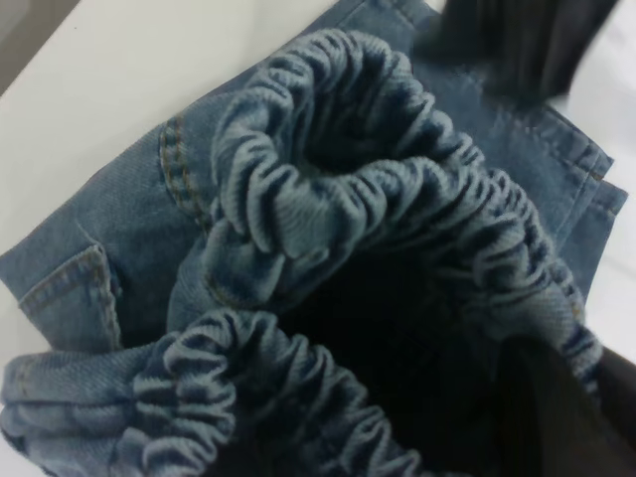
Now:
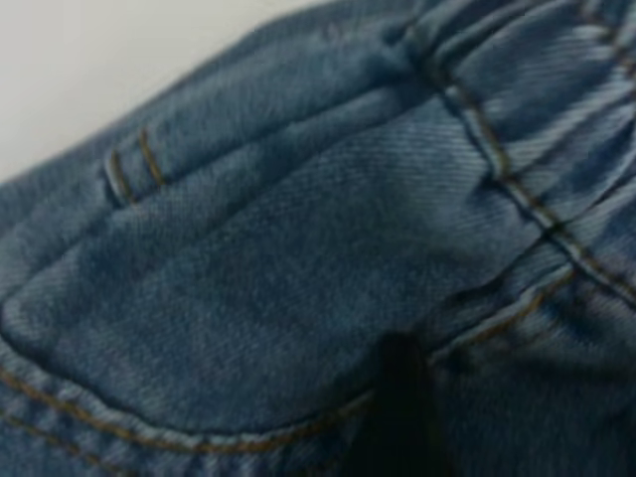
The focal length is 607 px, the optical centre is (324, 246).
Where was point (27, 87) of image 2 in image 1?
[150, 121]
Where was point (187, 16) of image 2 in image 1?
[227, 76]
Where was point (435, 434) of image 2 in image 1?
on the gripper
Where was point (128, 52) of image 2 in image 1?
[200, 97]
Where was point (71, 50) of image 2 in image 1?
[169, 99]
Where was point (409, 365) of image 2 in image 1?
on the gripper
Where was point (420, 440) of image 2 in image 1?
on the gripper
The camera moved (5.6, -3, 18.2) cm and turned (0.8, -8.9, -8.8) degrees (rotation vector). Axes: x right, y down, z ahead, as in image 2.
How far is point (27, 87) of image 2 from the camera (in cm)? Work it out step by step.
Match in image 1: (150, 121)
Lens distortion: small
With the camera's turn undone = (150, 121) rotated by (-0.8, 8.9, 8.8) degrees = (268, 116)
Parallax in x = 268 - 27 = 241 px
Pixels from centre = 268 - 324 = -56 px
Depth = (focal length · move right - pixels from centre · move ahead) / parallax = (607 · 5.6 - (-56) · 18.2) / 241 = (3399.2 - (-1019.2)) / 241 = 4418.4 / 241 = 18.3 cm
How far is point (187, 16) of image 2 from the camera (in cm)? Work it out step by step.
Match in image 1: (227, 76)
Lens distortion: small
With the camera's turn undone = (227, 76) rotated by (-0.8, 8.9, 8.8) degrees = (348, 81)
Parallax in x = 348 - 187 = 161 px
Pixels from centre = 348 - 324 = 24 px
Depth = (focal length · move right - pixels from centre · move ahead) / parallax = (607 · 5.6 - 24 · 18.2) / 161 = (3399.2 - 436.8) / 161 = 2962.4 / 161 = 18.4 cm
